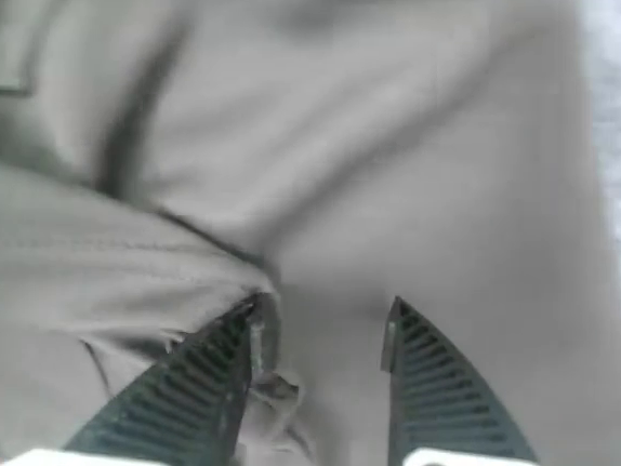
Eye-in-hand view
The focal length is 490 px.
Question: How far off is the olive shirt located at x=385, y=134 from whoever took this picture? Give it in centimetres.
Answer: Estimated at 12.0 centimetres.

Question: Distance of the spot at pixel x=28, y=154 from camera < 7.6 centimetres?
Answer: no

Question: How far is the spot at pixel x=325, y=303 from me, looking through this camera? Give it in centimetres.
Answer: Maybe 13.7 centimetres.

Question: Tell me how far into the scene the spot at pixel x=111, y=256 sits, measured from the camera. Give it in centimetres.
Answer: About 13.0 centimetres from the camera.

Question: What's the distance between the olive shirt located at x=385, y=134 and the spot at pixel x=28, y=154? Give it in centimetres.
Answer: About 9.1 centimetres.

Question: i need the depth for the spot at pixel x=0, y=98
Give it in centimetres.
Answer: About 12.1 centimetres.

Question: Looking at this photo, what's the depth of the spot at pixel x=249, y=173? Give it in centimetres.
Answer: Estimated at 12.4 centimetres.

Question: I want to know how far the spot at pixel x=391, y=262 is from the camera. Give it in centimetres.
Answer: Its depth is about 13.3 centimetres.

